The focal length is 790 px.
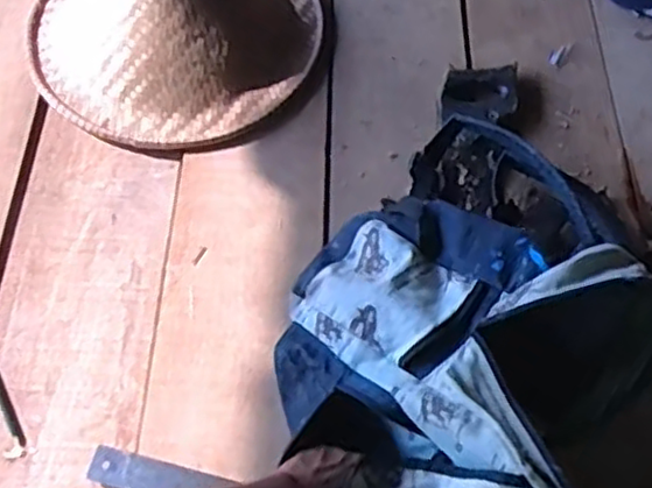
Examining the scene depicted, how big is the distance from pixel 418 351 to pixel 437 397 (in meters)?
0.058

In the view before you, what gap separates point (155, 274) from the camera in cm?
93.4

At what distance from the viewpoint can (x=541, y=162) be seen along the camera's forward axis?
920 millimetres

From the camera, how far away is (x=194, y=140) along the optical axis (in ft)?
3.349

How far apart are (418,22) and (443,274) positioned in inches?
19.58

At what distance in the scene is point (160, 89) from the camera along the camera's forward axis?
3.316 feet

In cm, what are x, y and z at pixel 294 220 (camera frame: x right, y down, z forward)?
(-3.9, -3.0, 96.2)

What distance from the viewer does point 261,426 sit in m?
0.829

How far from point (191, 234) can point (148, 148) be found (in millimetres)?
151

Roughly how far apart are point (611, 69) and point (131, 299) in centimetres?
71.7

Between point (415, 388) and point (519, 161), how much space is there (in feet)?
1.157

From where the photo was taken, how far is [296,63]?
1.064 meters

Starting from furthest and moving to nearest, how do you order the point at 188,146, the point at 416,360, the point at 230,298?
the point at 188,146 → the point at 230,298 → the point at 416,360

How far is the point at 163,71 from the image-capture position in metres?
1.005

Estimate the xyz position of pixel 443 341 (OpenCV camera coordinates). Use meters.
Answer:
(0.107, 0.088, 0.733)

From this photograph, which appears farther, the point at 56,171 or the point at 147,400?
the point at 56,171

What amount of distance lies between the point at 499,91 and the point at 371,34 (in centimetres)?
20.4

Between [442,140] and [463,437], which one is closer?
[463,437]

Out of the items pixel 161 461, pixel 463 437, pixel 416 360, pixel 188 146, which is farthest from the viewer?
pixel 188 146

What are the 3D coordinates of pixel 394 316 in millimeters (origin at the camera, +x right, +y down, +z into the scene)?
(63, 66, 743)

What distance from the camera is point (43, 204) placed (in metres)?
0.969

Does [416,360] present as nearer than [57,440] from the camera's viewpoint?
Yes

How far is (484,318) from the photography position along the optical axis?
74.2cm
